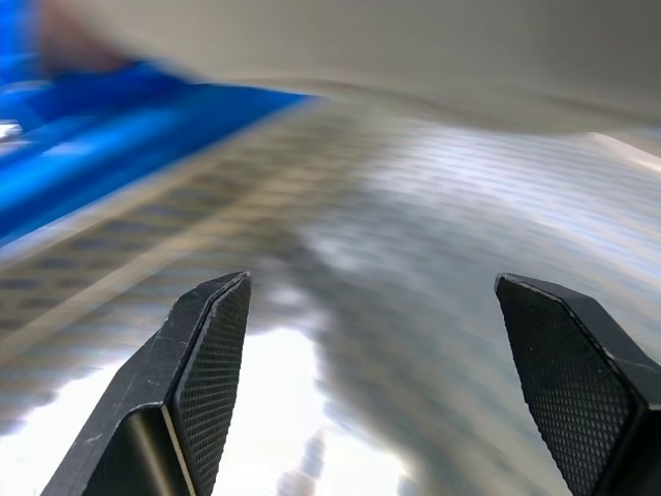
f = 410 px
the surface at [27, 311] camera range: 6.8 in.
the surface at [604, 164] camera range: 9.2 in.
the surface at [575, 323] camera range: 2.8 in.
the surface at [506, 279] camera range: 3.9 in.
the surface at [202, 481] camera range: 2.7 in.
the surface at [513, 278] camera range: 3.8 in.
